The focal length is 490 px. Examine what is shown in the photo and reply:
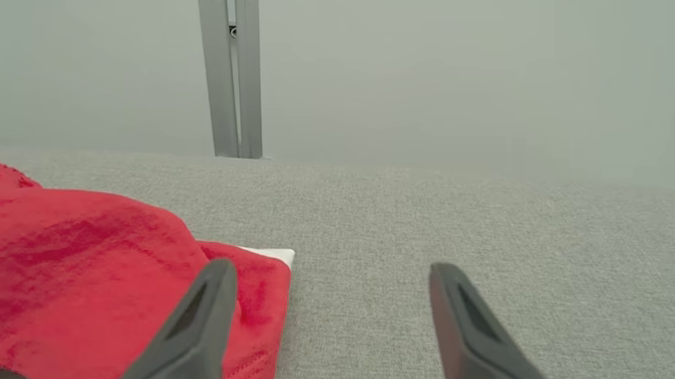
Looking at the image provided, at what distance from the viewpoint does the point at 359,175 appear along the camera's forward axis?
1.419 ft

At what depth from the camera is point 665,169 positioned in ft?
2.54

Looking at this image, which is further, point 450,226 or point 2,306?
point 450,226

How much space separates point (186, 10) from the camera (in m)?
0.67

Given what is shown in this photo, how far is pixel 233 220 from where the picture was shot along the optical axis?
1.112 feet

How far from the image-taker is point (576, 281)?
0.30 meters

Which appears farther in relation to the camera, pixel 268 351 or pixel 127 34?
pixel 127 34

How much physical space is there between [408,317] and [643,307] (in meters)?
0.14

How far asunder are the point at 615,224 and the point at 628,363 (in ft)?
0.54

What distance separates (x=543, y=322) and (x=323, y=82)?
0.52 m

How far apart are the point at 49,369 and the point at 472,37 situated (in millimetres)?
641

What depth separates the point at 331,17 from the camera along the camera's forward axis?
2.218 feet

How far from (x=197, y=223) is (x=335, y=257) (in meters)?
0.10

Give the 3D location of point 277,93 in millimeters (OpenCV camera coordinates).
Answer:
(-88, -139, 728)

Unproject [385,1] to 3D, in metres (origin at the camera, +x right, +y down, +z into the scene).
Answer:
(0.062, -0.244, 0.665)

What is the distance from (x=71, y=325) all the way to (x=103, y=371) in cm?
3.1

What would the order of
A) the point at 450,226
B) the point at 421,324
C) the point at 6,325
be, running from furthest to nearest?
1. the point at 450,226
2. the point at 421,324
3. the point at 6,325

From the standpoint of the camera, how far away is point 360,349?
0.786ft

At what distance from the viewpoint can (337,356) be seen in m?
0.23

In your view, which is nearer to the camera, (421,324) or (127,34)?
(421,324)

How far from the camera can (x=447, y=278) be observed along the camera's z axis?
99 mm

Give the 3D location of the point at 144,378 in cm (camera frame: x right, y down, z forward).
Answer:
(-3.0, 3.0, 7.3)

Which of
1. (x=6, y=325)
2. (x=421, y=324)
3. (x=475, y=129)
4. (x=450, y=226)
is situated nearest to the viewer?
(x=6, y=325)
